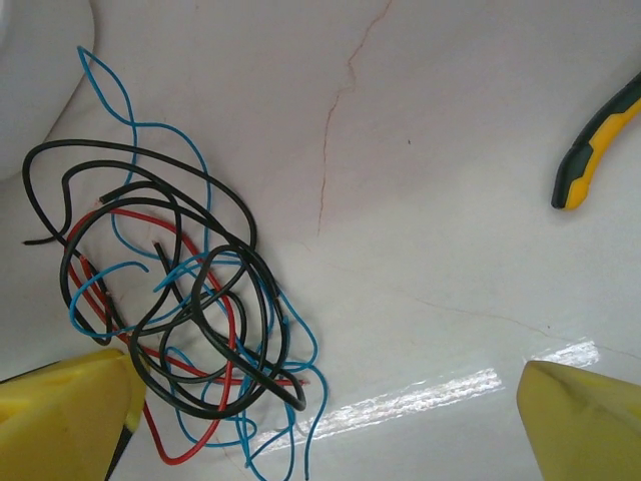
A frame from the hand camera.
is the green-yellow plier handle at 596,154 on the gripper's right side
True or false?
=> True
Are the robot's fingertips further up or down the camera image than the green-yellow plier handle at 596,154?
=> In the camera image, the robot's fingertips appear further down.
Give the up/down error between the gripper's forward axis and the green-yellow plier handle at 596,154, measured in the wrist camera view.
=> Looks like 3.2 cm up.
